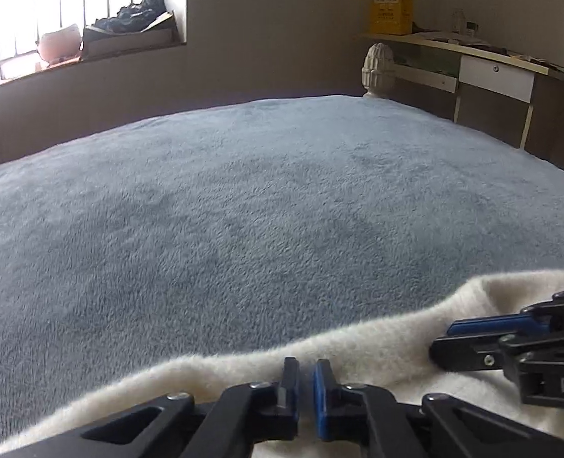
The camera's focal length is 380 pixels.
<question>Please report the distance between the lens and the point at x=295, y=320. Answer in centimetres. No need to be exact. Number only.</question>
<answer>20</answer>
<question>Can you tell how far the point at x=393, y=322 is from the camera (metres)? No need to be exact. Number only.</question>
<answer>0.17</answer>
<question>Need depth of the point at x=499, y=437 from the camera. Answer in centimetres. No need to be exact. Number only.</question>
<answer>7</answer>
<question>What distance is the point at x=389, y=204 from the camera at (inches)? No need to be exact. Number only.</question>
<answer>13</answer>
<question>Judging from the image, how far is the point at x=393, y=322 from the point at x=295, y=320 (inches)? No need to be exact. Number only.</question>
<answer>2</answer>
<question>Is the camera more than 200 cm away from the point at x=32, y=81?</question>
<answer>No</answer>
